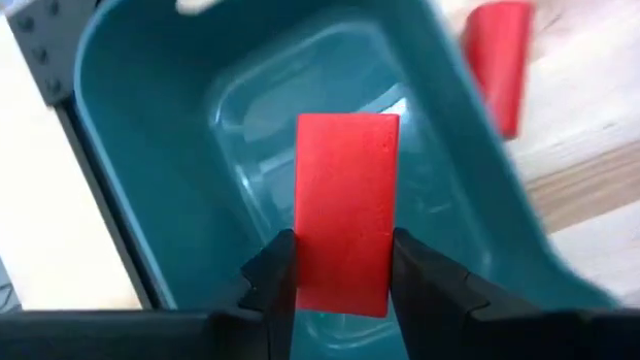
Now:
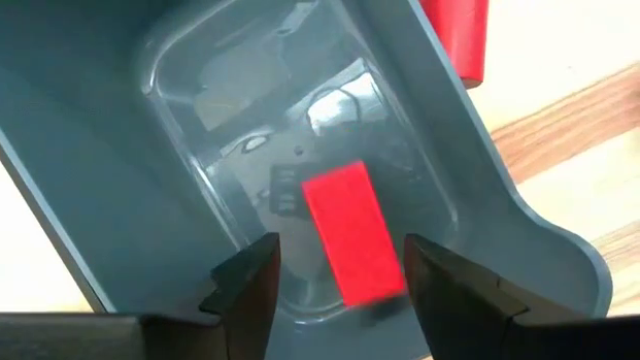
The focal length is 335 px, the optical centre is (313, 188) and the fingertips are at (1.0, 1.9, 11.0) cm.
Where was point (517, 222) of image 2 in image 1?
[542, 268]
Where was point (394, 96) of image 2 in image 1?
[427, 121]
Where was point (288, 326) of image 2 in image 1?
[322, 349]
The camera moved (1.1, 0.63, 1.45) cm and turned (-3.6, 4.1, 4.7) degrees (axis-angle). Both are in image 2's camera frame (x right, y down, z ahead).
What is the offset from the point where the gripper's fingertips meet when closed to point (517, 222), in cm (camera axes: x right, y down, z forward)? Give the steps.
Same point in image 1: (542, 268)
Lens distortion: too large to triangulate
Estimated depth ≈ 13.1 cm
Right of the camera = (x - centre x) × depth / focal length = (517 - 313) × 13.1 / 335 = 8.0 cm
Down from the camera = (y - centre y) × depth / focal length = (222 - 188) × 13.1 / 335 = 1.3 cm
From the fingertips = (right, down, depth) - fingertips = (8.0, 1.3, 13.1) - (1.0, 1.9, 11.0) = (7.0, -0.6, 2.1) cm
Would closing now pinch that exact spot? no
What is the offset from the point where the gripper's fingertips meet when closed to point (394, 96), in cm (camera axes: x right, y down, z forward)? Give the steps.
Same point in image 1: (427, 121)
Lens distortion: small
With the camera's turn undone = (427, 121) rotated by (3.6, -4.1, -4.7) degrees = (396, 92)
Shift in y = 92 - 96 = -4 px, too small to triangulate
Estimated depth ≈ 17.3 cm
Right of the camera = (x - centre x) × depth / focal length = (394 - 313) × 17.3 / 335 = 4.2 cm
Down from the camera = (y - centre y) × depth / focal length = (96 - 188) × 17.3 / 335 = -4.8 cm
From the fingertips = (right, down, depth) - fingertips = (4.2, -4.8, 17.3) - (1.0, 1.9, 11.0) = (3.2, -6.7, 6.3) cm
Would closing now pinch that exact spot? no
